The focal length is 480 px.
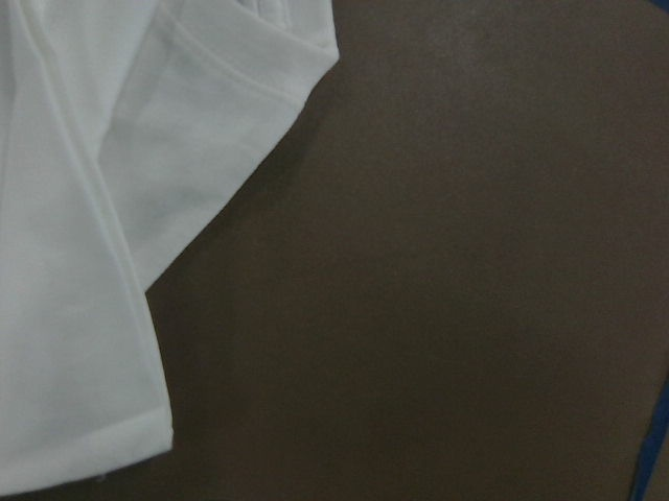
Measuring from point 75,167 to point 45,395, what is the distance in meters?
0.08

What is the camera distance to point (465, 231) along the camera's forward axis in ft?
0.65

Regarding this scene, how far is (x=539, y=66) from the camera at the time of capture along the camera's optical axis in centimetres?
20.4

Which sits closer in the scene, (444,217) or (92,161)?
(92,161)

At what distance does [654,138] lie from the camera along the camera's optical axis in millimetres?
216

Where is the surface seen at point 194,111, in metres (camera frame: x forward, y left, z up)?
(0.172, 0.050, 0.049)

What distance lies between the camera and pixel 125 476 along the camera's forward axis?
0.17 m

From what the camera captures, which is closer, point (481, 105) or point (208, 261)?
point (208, 261)

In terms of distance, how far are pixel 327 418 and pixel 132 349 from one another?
75 mm

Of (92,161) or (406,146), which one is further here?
(406,146)

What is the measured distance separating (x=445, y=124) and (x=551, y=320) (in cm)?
9.4

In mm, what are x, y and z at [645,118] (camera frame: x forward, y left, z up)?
(215, -138, 58)

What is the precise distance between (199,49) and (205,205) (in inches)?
2.19

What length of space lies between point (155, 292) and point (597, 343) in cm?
18.3

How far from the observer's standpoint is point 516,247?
0.20m

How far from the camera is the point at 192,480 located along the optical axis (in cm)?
17.3

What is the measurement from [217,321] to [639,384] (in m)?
0.18

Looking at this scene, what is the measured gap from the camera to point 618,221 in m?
0.21

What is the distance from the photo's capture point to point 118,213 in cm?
16.7

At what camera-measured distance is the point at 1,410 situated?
0.16 m

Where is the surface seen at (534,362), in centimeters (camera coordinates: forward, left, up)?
(20.2, -8.3, -4.8)
